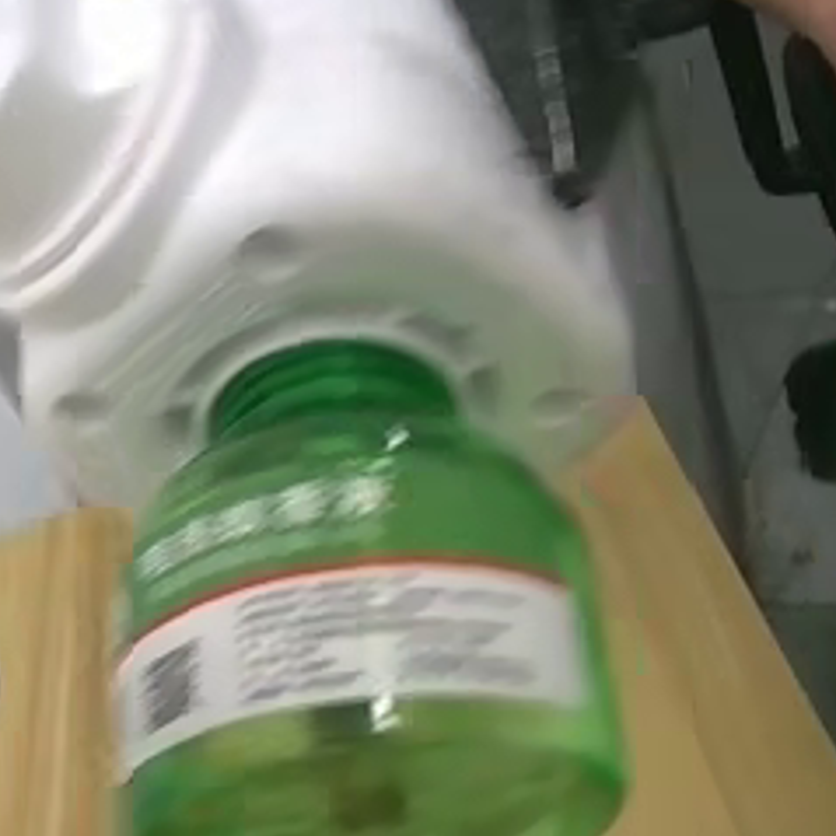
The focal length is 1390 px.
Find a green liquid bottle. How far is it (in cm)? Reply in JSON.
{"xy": [362, 669], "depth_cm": 9.6}
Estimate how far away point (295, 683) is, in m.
0.096
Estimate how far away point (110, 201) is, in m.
0.112
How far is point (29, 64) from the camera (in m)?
0.107
